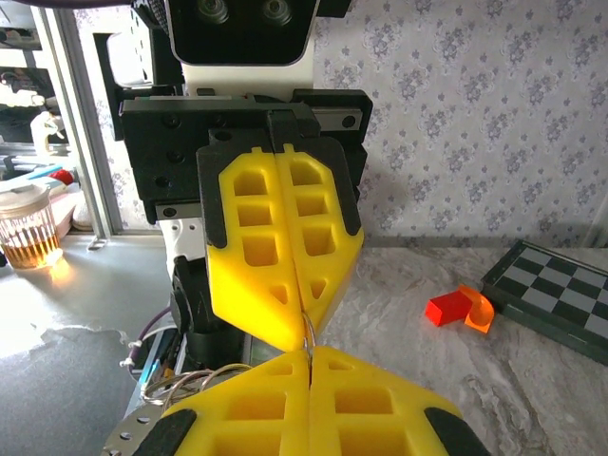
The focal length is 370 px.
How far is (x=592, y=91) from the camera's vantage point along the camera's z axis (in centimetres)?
64.9

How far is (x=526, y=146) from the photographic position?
0.69 metres

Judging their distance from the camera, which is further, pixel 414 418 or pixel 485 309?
pixel 485 309

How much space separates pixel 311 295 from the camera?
10.9cm

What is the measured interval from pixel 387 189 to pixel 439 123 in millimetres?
150

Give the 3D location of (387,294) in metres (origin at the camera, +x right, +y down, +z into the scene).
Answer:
(0.131, 0.105, 0.593)

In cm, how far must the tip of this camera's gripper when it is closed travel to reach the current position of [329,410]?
3.0

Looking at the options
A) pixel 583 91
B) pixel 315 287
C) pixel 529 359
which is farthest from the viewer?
pixel 583 91

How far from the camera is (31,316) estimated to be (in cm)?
51.4

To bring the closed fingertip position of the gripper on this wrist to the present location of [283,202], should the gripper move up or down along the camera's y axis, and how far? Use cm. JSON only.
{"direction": "up", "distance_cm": 4.4}

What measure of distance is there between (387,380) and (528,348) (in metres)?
0.54

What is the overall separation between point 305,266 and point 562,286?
1.968 ft

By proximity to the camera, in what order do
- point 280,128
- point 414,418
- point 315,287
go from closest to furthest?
1. point 414,418
2. point 315,287
3. point 280,128

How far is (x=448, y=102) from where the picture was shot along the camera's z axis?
25.36 inches

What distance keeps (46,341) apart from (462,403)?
1.719ft

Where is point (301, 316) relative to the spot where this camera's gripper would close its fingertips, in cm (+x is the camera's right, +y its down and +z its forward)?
(-0.2, -1.0, 1.4)

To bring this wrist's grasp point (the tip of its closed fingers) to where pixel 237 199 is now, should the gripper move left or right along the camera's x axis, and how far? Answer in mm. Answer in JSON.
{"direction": "left", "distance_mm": 23}

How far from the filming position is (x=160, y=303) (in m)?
0.55

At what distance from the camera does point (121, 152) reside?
2.158ft

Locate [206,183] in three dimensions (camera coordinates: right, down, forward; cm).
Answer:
(-3.1, -1.4, 11.8)

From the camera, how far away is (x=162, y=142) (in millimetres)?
138

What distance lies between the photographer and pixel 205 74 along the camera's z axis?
0.14 m

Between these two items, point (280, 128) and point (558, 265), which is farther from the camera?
point (558, 265)

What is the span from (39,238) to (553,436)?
75.3 centimetres

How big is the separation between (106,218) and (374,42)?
1.862 ft

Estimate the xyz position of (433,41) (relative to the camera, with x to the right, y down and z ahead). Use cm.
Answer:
(20.8, -30.3, 59.5)

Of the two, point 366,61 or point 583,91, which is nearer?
point 366,61
